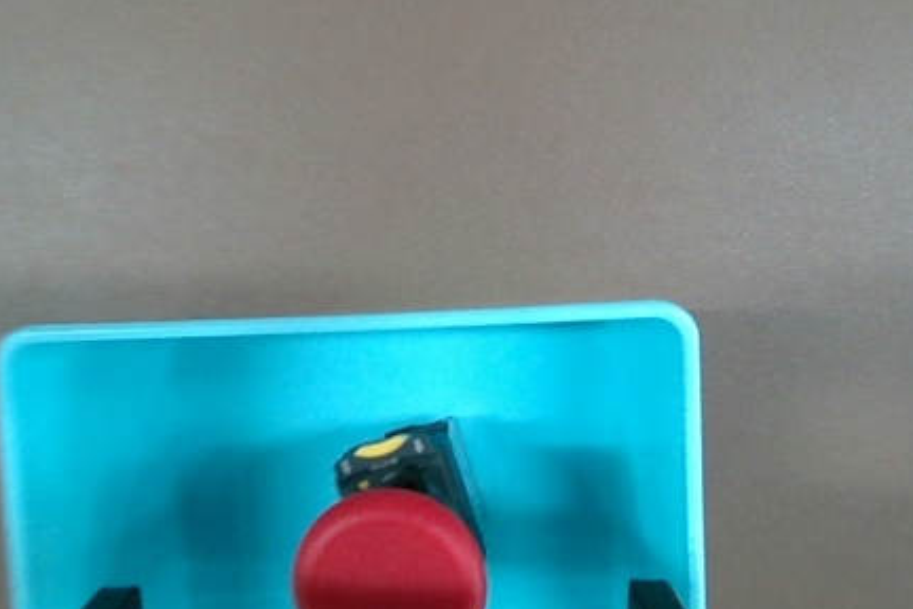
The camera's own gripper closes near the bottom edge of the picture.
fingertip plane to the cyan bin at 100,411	0.036 m.
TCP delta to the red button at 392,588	0.001 m right, 0.005 m up, 0.004 m back.
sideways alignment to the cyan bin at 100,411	0.073 m left.
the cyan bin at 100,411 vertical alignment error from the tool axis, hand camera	0.030 m up.
